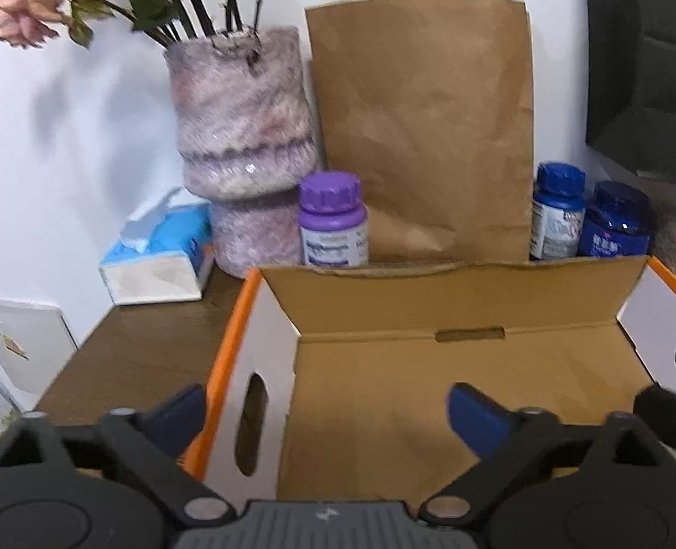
Depth of the spot at pixel x=1, y=169 minus depth of the spot at pixel x=308, y=167 in cm? Answer in a sentence.
Taking the spot at pixel x=308, y=167 as the reference, the spot at pixel x=1, y=169 is farther away by 15.2 centimeters.
Depth of the spot at pixel x=115, y=10 minus depth of the spot at pixel x=328, y=479 in cm? Answer in a sentence.
Taking the spot at pixel x=328, y=479 as the reference, the spot at pixel x=115, y=10 is farther away by 3.8 centimeters.
Find the real distance, not the image one, between the spot at pixel x=544, y=74 and the spot at pixel x=108, y=51. In cm, please. Answer in a sentence.
Taking depth into account, the spot at pixel x=544, y=74 and the spot at pixel x=108, y=51 are 51.3 centimeters apart.
The spot at pixel x=74, y=57 is how far from the camera in cm? Answer in a sentence.
Seen from the camera, the spot at pixel x=74, y=57 lies at a depth of 41.3 centimeters.
Compute the depth of the spot at pixel x=544, y=74 in camera coordinates. In cm, please. Answer in a sentence.
In this image, the depth of the spot at pixel x=544, y=74 is roughly 35.9 centimeters.
depth of the spot at pixel x=108, y=51
In cm, please. Use a full sentence.
The distance between the camera and the spot at pixel x=108, y=51 comes out to 40.9 centimeters.
